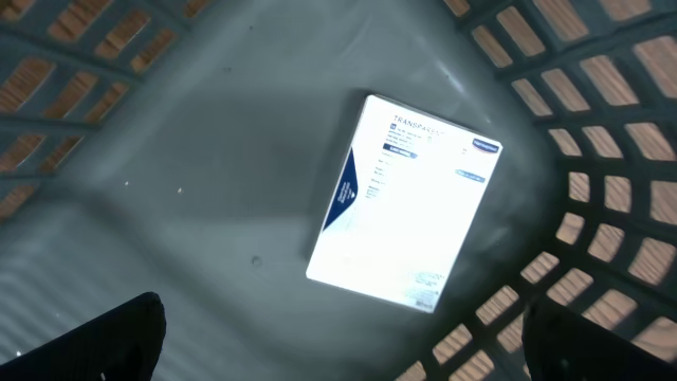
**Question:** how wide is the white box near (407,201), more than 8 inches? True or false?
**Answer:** False

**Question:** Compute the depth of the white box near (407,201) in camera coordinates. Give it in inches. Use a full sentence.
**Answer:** The white box near (407,201) has a depth from the camera of 7.8 inches.

